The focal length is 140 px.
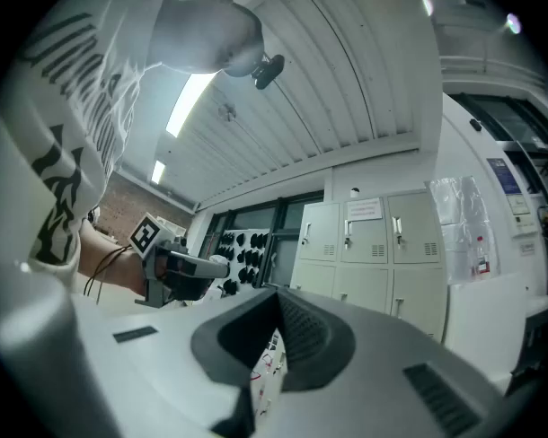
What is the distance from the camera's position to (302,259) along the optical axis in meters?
0.91

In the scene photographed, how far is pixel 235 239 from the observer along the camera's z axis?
2861 mm

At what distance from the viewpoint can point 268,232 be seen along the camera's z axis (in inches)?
92.28

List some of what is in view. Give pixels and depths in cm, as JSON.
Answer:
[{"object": "lockers", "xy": [372, 245], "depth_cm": 66.3}]

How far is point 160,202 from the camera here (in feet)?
12.11

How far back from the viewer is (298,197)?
2.31m

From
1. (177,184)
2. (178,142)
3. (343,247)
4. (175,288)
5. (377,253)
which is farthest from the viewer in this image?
(177,184)

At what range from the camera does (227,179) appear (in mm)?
2854

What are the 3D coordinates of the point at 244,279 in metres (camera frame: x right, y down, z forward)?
(-0.498, 1.029, 2.165)

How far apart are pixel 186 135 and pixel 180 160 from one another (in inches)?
32.89

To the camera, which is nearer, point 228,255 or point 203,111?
point 203,111

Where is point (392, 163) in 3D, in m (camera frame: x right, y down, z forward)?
(1.324, -0.628, 1.174)

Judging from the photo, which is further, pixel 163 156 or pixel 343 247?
pixel 163 156

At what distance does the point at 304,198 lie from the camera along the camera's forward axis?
7.359 ft

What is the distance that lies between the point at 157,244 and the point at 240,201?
2.91 m

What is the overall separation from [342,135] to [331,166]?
17.05 inches

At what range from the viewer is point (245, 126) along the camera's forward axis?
160.3 cm

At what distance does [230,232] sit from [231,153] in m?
1.80
